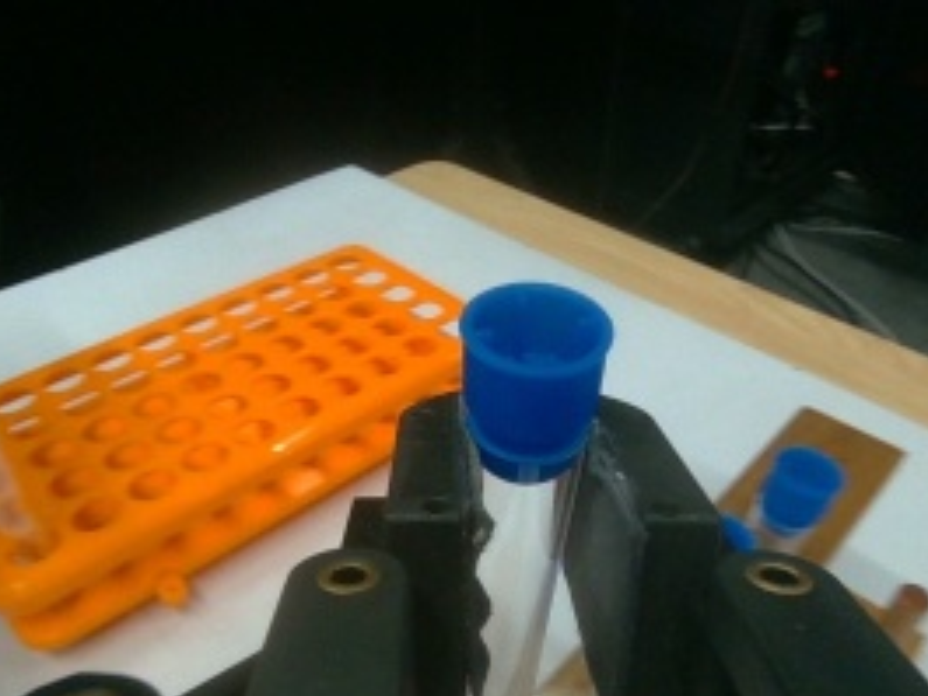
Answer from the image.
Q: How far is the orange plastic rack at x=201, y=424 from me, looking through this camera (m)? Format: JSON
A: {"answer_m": 0.316}
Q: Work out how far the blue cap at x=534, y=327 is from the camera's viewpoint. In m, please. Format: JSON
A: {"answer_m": 0.077}
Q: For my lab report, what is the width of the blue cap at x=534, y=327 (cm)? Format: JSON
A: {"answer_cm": 1.3}
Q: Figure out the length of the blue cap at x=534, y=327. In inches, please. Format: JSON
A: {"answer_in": 0.8}
